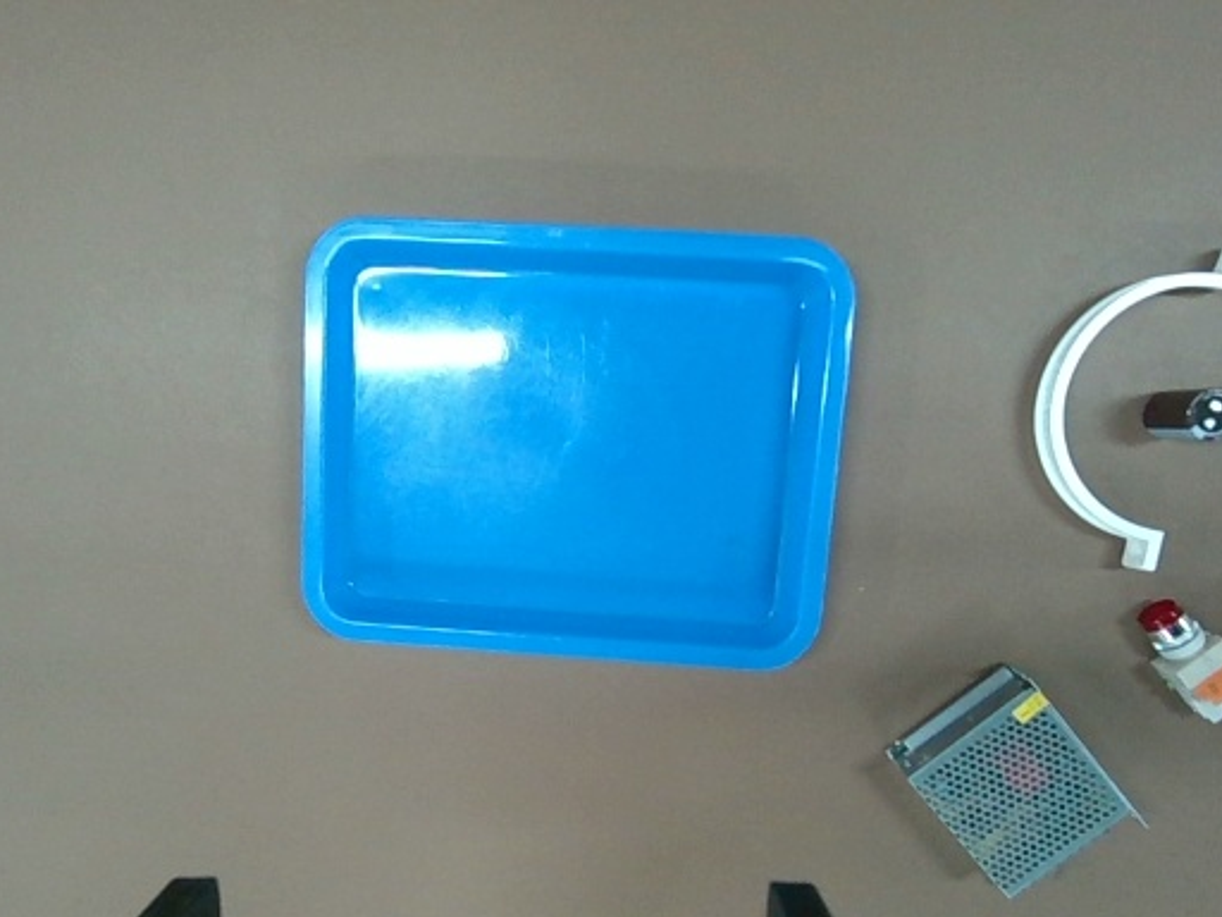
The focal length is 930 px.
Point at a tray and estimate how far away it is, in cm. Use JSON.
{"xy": [574, 428], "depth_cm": 60.1}
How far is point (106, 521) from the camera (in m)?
0.630
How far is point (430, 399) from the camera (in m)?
0.602
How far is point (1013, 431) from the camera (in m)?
0.586
